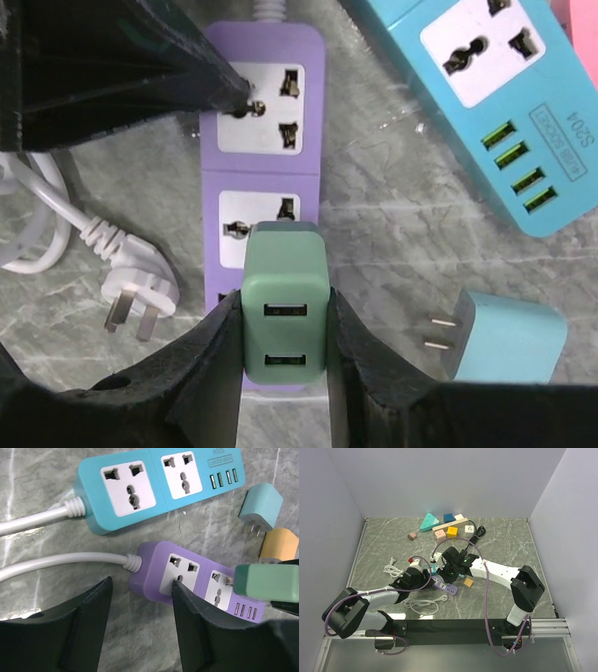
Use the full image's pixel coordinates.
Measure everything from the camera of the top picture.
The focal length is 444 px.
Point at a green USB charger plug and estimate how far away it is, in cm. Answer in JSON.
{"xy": [285, 351], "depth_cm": 9.4}
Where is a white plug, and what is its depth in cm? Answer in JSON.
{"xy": [135, 299], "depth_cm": 20.8}
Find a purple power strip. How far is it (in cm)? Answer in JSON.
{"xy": [262, 147], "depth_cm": 17.5}
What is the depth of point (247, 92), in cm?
16.2
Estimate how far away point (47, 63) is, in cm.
11.6
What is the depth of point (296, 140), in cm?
17.3
